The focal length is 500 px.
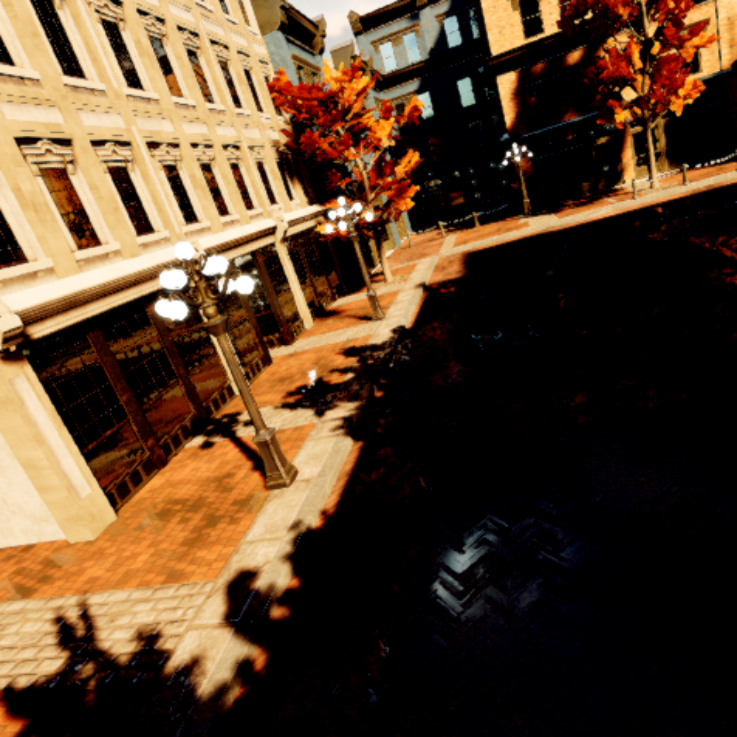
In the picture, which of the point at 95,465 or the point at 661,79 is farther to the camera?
the point at 661,79

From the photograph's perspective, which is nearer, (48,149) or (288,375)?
(48,149)

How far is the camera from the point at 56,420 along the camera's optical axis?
766 cm

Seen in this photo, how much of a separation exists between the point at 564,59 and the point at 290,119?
14.9 metres

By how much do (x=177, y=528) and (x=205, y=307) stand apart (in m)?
3.27

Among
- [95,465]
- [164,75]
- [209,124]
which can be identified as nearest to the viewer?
[95,465]

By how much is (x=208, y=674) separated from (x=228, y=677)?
0.25 meters

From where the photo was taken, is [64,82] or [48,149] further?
[64,82]

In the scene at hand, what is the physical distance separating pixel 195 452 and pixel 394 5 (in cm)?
3634

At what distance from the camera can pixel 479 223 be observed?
30.1m

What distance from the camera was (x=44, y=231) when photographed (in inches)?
318

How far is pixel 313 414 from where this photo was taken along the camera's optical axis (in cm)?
971

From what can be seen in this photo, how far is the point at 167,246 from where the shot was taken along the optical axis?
11119 millimetres

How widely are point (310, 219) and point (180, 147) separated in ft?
22.7

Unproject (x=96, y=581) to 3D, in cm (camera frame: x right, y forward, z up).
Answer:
(-357, 681, -280)

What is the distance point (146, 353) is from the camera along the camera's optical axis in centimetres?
986

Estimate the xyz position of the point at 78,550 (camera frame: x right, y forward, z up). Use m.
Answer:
(-4.34, 7.76, -2.72)

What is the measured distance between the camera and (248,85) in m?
16.2

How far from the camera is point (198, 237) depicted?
12.3m

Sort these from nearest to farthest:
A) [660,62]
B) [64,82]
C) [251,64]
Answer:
[64,82] < [251,64] < [660,62]

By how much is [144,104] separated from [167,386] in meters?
6.51

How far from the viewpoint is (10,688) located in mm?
5434

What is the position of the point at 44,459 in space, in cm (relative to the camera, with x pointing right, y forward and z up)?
(-464, 740, -128)
